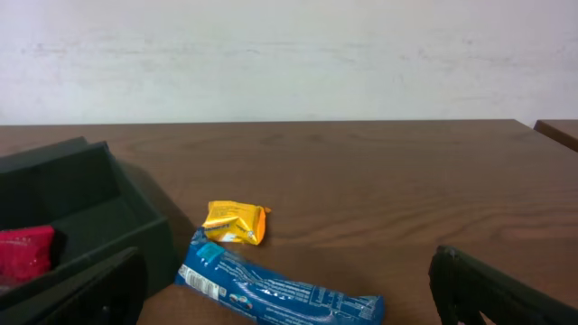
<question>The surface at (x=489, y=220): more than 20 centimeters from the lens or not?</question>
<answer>Yes</answer>
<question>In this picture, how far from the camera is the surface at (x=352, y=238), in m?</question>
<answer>0.328 meters</answer>
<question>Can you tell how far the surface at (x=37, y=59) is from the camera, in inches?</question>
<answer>21.3 inches</answer>
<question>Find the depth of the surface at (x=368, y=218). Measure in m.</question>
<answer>0.356 meters</answer>
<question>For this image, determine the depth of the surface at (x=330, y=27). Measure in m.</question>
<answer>0.533 meters</answer>
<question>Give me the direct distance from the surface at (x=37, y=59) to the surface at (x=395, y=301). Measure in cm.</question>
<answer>70.3 centimeters</answer>
